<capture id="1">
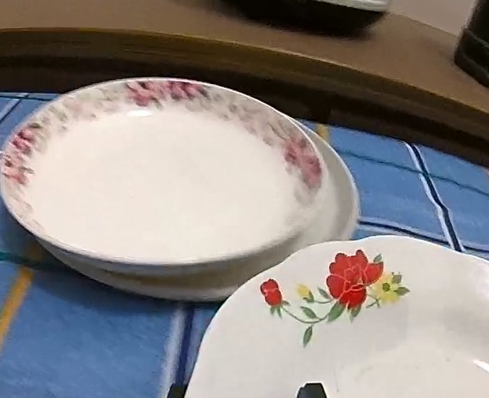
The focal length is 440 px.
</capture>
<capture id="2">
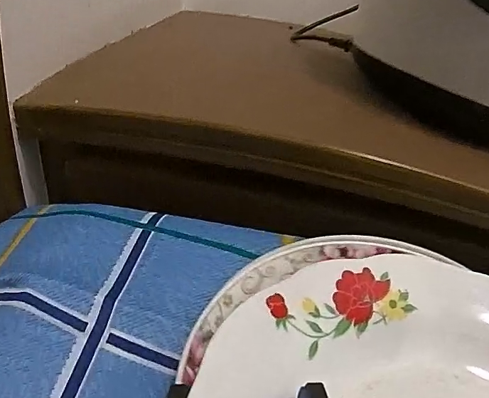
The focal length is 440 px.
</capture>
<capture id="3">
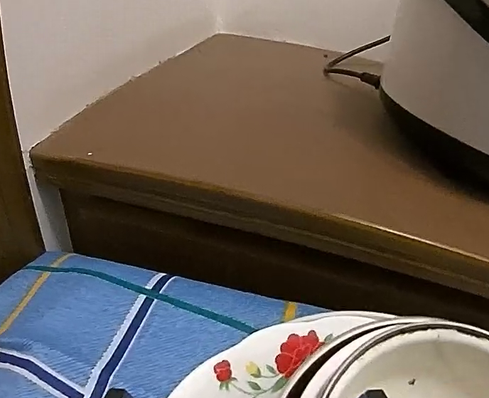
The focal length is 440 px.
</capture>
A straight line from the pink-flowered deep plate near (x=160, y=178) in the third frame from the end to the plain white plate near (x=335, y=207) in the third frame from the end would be 104 mm long.
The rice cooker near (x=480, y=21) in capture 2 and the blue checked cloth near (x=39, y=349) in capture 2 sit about 334 mm from each other.
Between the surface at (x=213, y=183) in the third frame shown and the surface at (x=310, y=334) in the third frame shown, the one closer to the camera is the surface at (x=310, y=334) in the third frame shown.
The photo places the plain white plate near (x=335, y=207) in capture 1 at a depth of 261 mm.
